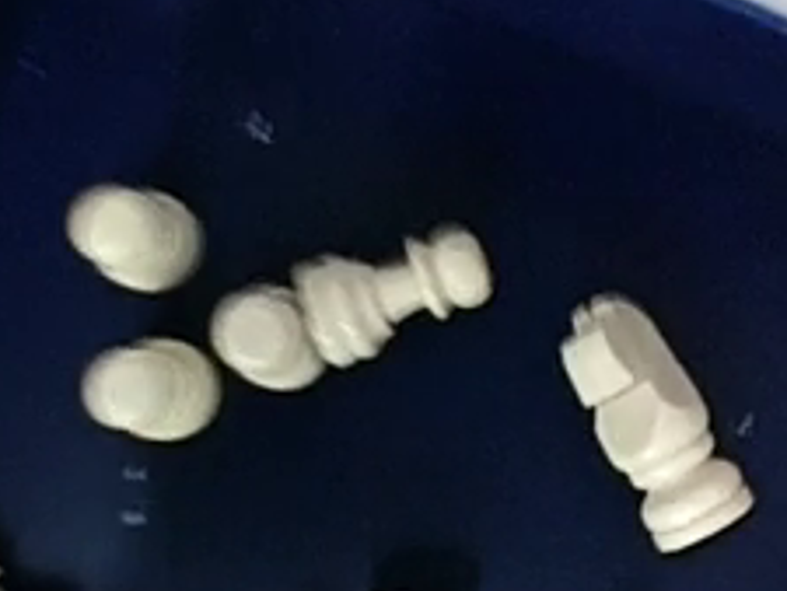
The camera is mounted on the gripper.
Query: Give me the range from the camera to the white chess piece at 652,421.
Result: 17.5cm
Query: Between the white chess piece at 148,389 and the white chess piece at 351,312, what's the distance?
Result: 3.2cm
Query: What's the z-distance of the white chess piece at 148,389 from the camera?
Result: 17.4cm
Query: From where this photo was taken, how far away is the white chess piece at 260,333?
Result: 17.1cm
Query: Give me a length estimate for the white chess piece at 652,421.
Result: 4.0cm
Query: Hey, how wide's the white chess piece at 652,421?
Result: 1.6cm
